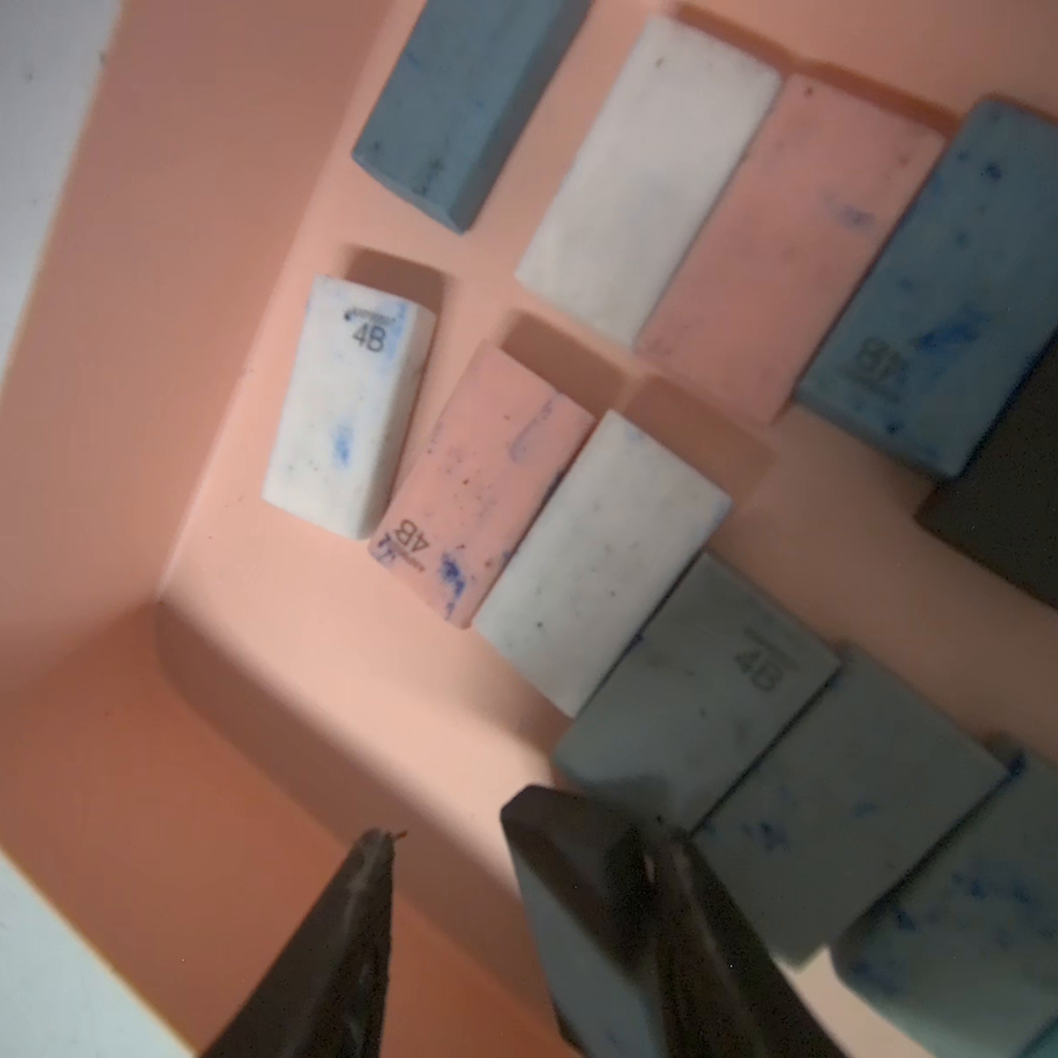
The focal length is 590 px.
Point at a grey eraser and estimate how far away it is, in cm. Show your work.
Pixel: (697, 695)
Edges: (622, 803), (775, 604)
Apparent span = √((775 - 622)² + (803 - 604)²) = 251 px
Physical span ≈ 4.0 cm
Depth = focal length · physical span / apparent span = 590 · 4.0 / 251 = 9.4 cm
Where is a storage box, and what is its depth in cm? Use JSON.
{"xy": [65, 715], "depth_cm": 12.5}
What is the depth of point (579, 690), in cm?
10.3
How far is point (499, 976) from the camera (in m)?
0.12
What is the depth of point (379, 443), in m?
0.12
